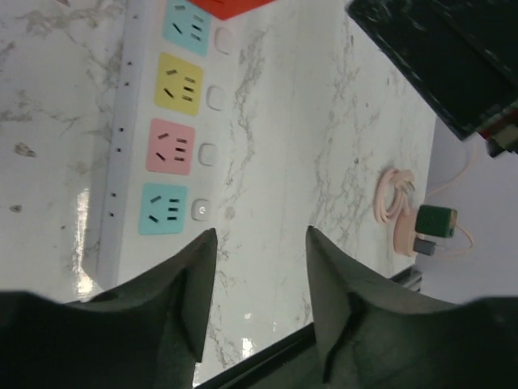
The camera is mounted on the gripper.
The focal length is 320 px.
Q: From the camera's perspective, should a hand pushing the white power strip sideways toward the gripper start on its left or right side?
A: left
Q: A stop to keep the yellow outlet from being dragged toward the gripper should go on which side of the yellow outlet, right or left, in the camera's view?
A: right
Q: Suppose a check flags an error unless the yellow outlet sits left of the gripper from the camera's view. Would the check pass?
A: yes
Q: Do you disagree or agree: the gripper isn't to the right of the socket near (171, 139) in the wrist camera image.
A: disagree
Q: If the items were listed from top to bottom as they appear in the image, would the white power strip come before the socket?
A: yes
